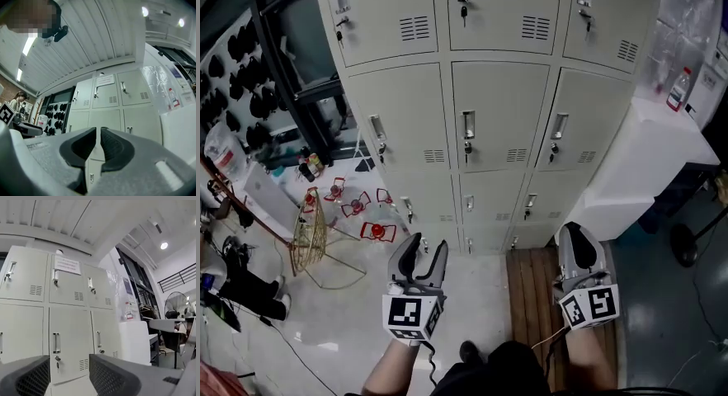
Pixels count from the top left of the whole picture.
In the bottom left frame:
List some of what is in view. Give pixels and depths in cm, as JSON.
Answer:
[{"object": "paper sheet", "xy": [67, 266], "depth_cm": 65.8}]

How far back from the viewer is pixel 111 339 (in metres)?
0.651

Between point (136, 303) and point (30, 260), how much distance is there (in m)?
2.244

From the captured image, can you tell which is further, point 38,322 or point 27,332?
point 38,322

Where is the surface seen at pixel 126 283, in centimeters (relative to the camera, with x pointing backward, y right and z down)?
(-227.2, 72.0, -37.0)

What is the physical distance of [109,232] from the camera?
4.637 ft

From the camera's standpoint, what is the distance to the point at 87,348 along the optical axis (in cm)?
49.5

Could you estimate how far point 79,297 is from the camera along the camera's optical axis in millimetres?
609

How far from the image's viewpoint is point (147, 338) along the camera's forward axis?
96.4cm

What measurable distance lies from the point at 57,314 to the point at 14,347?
29.4cm

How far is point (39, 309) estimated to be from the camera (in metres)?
0.399

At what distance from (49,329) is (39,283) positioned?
290 millimetres

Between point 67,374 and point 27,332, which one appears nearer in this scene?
point 27,332

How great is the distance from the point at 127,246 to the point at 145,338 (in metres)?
4.716

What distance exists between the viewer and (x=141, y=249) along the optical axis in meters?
4.834

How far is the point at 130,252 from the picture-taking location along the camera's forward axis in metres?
4.549

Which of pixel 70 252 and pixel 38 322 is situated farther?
pixel 70 252

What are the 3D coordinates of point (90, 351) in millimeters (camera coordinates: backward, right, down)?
(-500, -30, 336)
